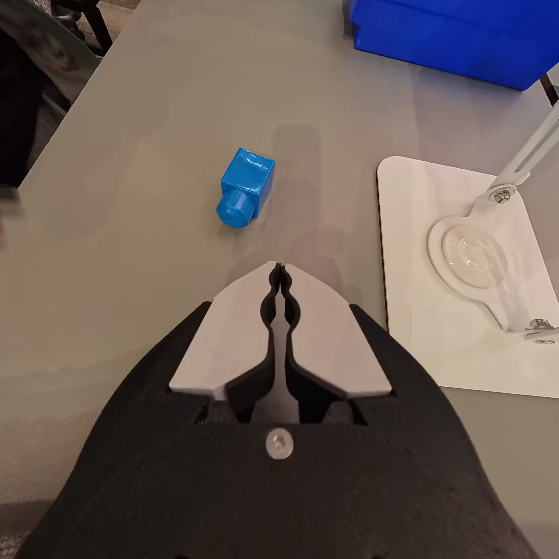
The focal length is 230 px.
[INFO] the bench at x=151, y=121 z-depth: 22.6 centimetres.
[INFO] the spot at x=374, y=139 z distance from camera: 26.3 centimetres.
[INFO] the spot at x=14, y=274 → the bench at x=151, y=121 length: 17.3 centimetres.
[INFO] lens-to-spot at x=480, y=293 distance: 20.1 centimetres.
[INFO] closest to lens, the spot at x=481, y=216 or the spot at x=540, y=531: The spot at x=540, y=531.
[INFO] the spot at x=14, y=274 vs the spot at x=6, y=79 closest: The spot at x=14, y=274.
[INFO] spatial distance the spot at x=374, y=139 to the spot at x=481, y=216: 13.7 centimetres.
[INFO] the spot at x=334, y=76 depth (from camera): 29.4 centimetres.
